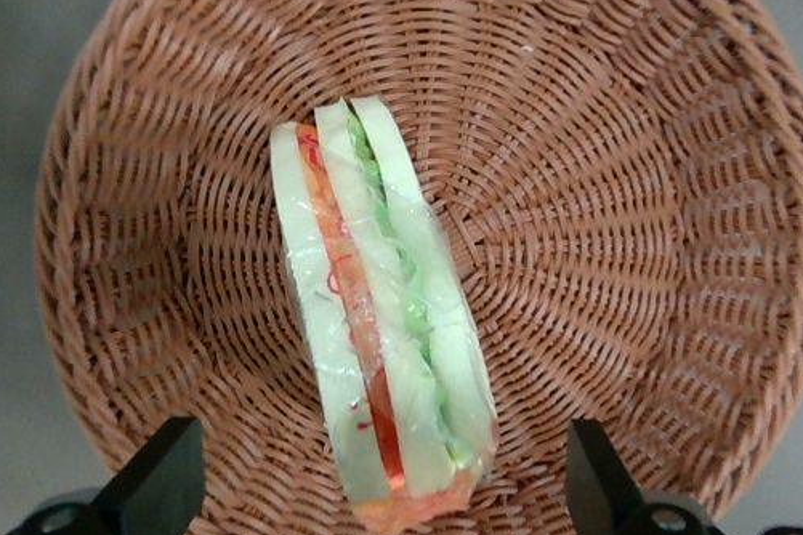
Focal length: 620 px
the round reddish-brown wicker basket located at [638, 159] left/right of gripper = Right.
remaining stroke from the jaw tips to the sandwich = 28 mm.
tool tip to the round reddish-brown wicker basket along axis = 110 mm.
in-hand camera vertical offset from the gripper's centerline to the sandwich = Up: 22 mm.
